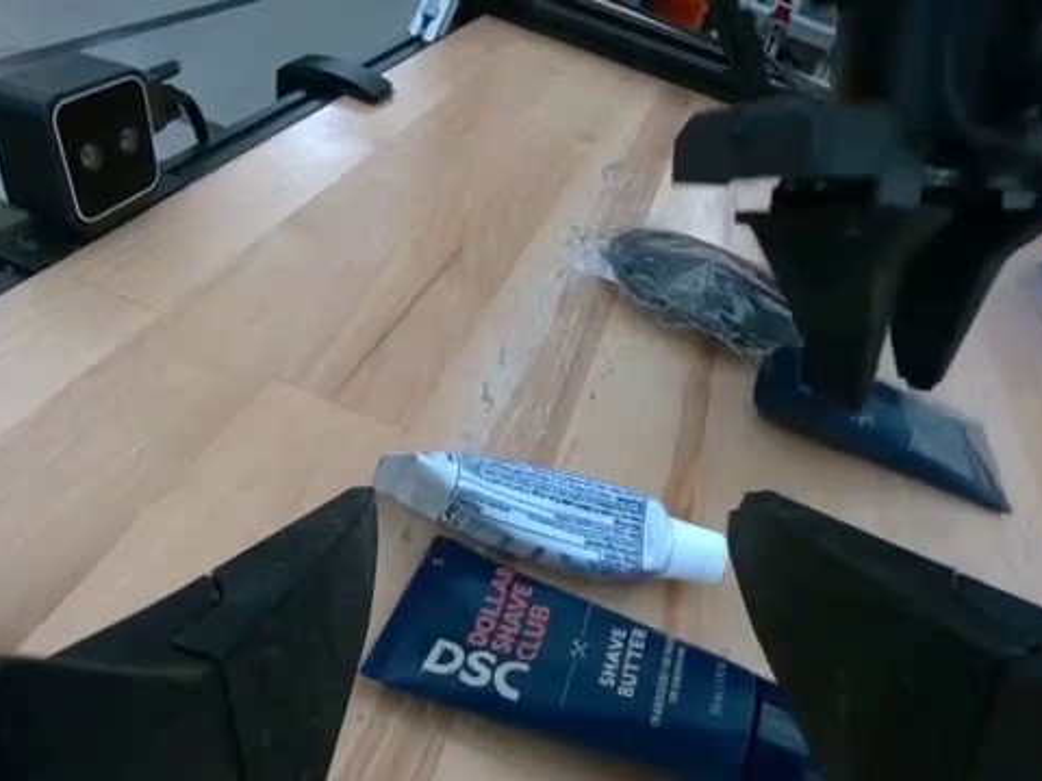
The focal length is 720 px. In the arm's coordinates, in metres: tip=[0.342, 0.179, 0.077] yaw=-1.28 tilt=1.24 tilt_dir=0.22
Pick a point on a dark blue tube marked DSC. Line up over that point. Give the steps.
Dark blue tube marked DSC: pixel (535, 651)
Where the gripper would land: (462, 722)
Error right in the image ≈ 0.014 m
Error up in the image ≈ 0.013 m
Image right, in the arm's axes = (cos(yaw), sin(yaw)) = (cos(-1.28), sin(-1.28)) = (0.287, -0.958)
Image up, in the arm's axes = (-sin(yaw), cos(yaw)) = (0.958, 0.287)
Move = error right × image right + error up × image up = 0.014 × (0.287, -0.958) + 0.013 × (0.958, 0.287) = (0.016, -0.010) m
Target = tip + move = (0.342, 0.179) + (0.016, -0.010) = (0.358, 0.169) m
Length of the move = √(0.016² + (-0.010)²) = 0.019 m
Lined up before moving (within 0.02 m)? 0.019 < 0.02, so yes
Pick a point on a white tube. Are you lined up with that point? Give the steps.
White tube: pixel (545, 517)
Where the gripper would land: (462, 722)
Error right in the image ≈ 0.017 m
Error up in the image ≈ 0.046 m
Image right, in the arm's axes = (cos(yaw), sin(yaw)) = (cos(-1.28), sin(-1.28)) = (0.287, -0.958)
Image up, in the arm's axes = (-sin(yaw), cos(yaw)) = (0.958, 0.287)
Move = error right × image right + error up × image up = 0.017 × (0.287, -0.958) + 0.046 × (0.958, 0.287) = (0.049, -0.003) m
Target = tip + move = (0.342, 0.179) + (0.049, -0.003) = (0.391, 0.176) m
Length of the move = √(0.049² + (-0.003)²) = 0.049 m
Lined up (within 0.02 m)? 0.049 ≥ 0.02, so no
